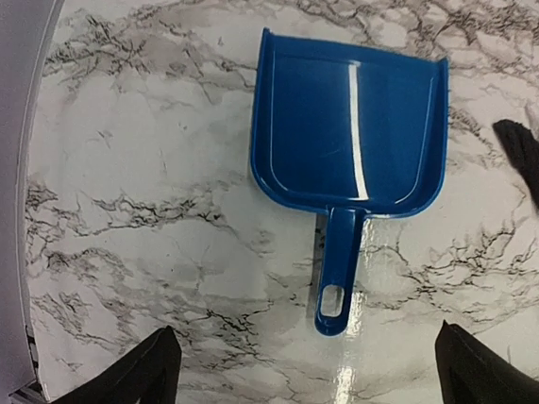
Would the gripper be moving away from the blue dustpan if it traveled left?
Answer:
Yes.
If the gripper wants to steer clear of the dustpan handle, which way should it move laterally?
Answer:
left
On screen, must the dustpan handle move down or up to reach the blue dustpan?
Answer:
up
